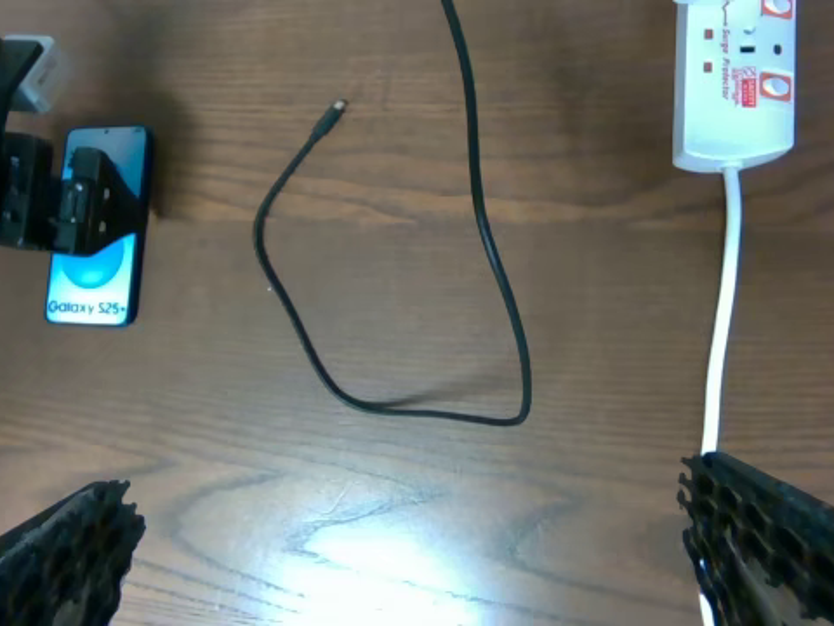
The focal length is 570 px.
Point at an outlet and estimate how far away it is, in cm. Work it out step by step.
Pixel: (735, 33)
Opposite edges: (676, 86), (794, 86)
Span in pixels = 794 - 676 = 118 px
True span ~ 6.8 cm
Depth = focal length * true span / span in pixels = 570 * 6.8 / 118 = 32.8 cm
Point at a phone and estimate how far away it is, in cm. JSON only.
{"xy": [94, 280], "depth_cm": 42.2}
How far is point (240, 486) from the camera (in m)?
0.395
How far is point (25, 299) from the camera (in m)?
0.443
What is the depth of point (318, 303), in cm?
40.0
